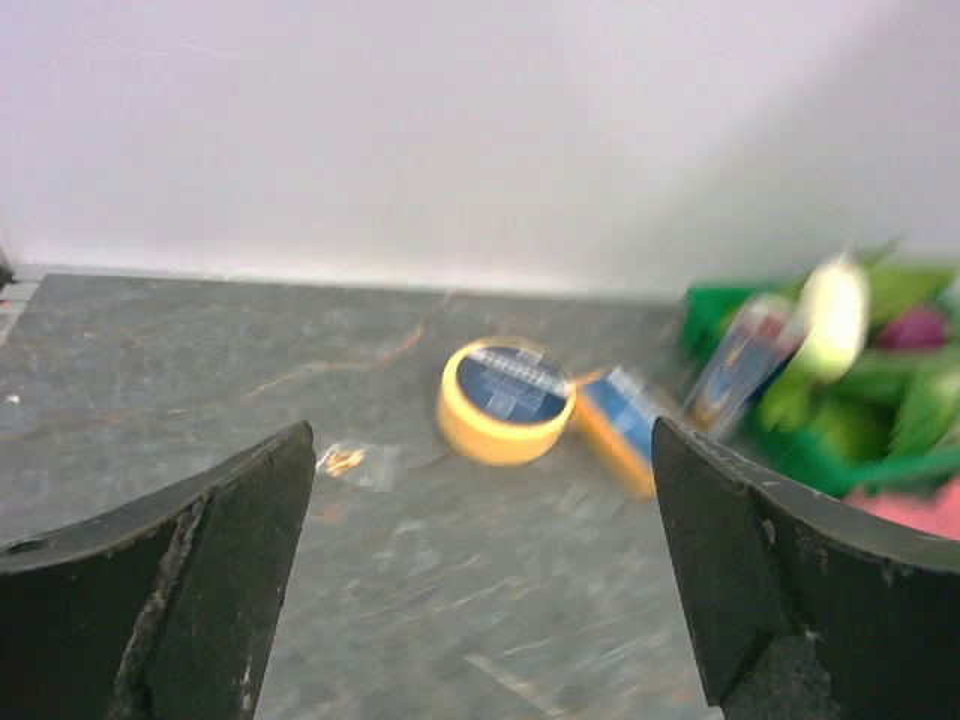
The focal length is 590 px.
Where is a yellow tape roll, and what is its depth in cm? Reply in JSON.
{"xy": [504, 405], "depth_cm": 46.1}
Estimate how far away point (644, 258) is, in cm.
66.2
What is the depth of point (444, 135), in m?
0.531
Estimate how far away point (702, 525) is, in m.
0.115
